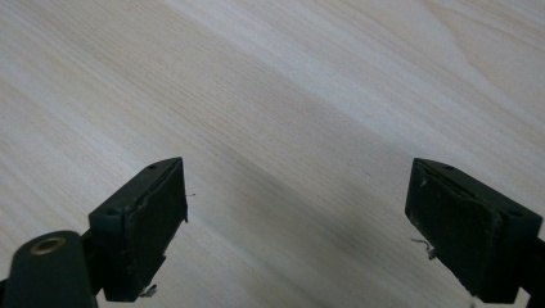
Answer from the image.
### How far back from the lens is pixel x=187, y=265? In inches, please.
4.9 inches.

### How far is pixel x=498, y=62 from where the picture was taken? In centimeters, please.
12.8 centimeters.

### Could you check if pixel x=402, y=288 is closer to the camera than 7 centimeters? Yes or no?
No.

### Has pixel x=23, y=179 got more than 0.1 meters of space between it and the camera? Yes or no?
Yes.

